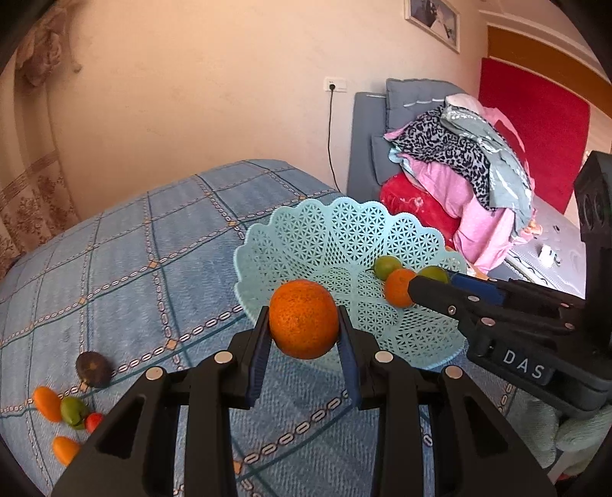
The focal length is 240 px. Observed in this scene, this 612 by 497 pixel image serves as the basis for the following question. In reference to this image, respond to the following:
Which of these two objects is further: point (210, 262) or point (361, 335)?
point (210, 262)

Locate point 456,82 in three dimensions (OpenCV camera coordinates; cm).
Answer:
(170.1, -189.0, 166.7)

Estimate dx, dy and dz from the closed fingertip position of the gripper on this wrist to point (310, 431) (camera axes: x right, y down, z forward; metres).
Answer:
(0.005, 0.099, 0.009)

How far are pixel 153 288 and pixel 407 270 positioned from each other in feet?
0.927

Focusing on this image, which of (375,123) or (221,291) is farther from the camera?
(375,123)

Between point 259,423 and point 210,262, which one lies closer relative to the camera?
point 259,423

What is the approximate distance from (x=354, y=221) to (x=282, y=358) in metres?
0.175

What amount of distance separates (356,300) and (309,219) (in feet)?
0.347

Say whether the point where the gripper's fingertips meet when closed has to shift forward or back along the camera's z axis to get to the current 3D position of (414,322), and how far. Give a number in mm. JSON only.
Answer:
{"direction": "forward", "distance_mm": 68}

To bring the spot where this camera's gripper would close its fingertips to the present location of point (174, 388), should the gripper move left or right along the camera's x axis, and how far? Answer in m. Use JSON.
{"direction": "left", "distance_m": 0.043}

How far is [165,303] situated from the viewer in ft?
0.733

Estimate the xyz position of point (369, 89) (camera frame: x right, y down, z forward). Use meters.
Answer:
(0.448, -1.114, 1.279)

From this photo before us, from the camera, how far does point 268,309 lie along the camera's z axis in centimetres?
11.2

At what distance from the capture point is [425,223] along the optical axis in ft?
3.895

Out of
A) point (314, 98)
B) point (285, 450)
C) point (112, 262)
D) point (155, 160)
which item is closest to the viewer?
point (285, 450)

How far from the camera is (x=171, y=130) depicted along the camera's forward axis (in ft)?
2.805

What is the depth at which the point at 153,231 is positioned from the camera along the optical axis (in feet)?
1.048

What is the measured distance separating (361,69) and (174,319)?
65.20 inches

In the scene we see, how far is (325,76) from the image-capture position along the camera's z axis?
1.087 meters

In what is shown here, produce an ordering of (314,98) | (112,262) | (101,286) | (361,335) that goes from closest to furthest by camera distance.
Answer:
(361,335) → (101,286) → (112,262) → (314,98)

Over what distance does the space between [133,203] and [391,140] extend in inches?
54.47

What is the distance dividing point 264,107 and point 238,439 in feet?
4.218

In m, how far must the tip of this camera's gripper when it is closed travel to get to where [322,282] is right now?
0.111

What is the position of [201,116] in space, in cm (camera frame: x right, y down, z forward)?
(-48.2, -64.3, 89.6)

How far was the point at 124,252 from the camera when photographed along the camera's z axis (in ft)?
0.926

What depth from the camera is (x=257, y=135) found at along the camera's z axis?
3.674 feet

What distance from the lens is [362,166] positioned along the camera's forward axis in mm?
1492
